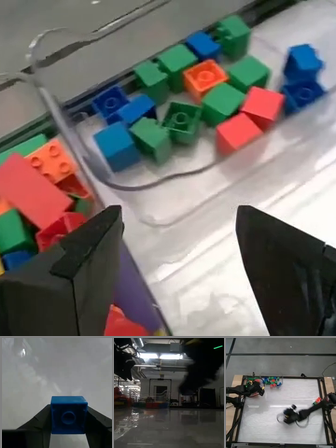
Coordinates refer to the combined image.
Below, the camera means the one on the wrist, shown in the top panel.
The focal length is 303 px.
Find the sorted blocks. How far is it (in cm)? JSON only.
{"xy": [203, 84], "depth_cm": 30.1}
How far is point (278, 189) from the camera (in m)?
0.264
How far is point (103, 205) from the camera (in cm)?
28.1
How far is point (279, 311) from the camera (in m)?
0.079
